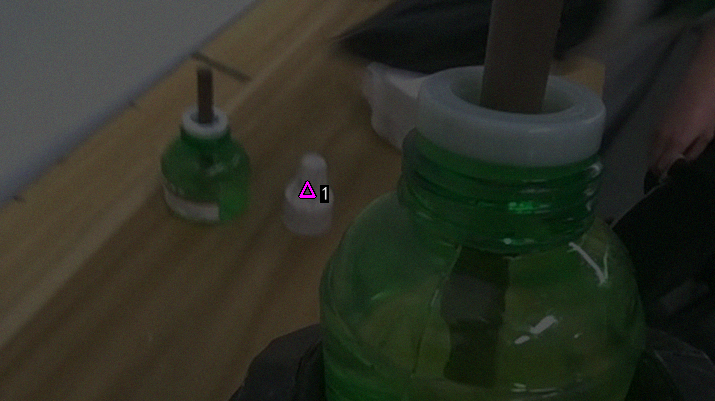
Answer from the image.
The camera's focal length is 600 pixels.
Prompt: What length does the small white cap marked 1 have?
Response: That's around 4.3 centimeters.

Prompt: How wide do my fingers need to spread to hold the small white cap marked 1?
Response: That'd be about 2.5 centimeters.

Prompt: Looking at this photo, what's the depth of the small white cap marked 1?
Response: Estimated at 30.7 centimeters.

